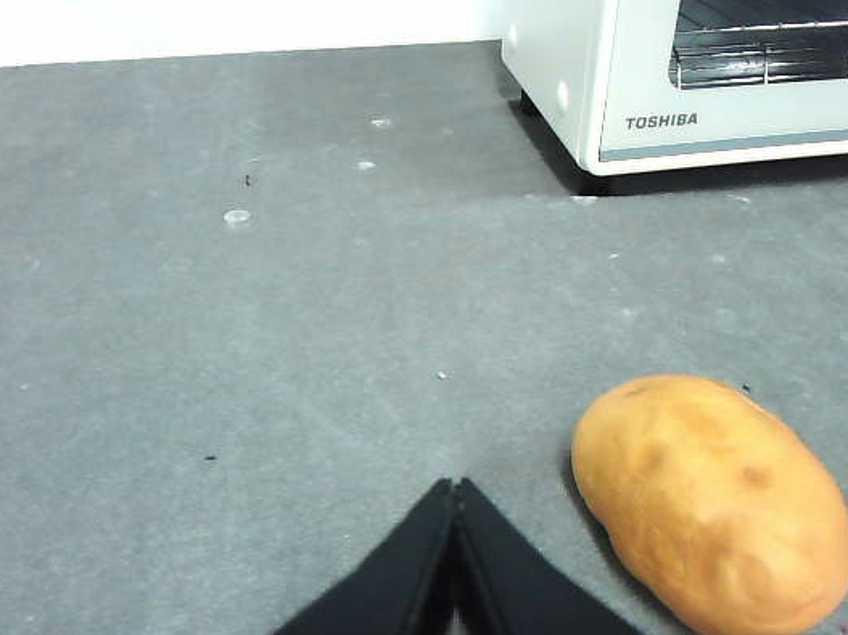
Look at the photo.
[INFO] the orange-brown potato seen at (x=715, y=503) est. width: 0.063 meters
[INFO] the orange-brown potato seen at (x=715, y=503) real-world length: 0.088 meters
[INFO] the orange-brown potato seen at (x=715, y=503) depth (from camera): 0.195 meters
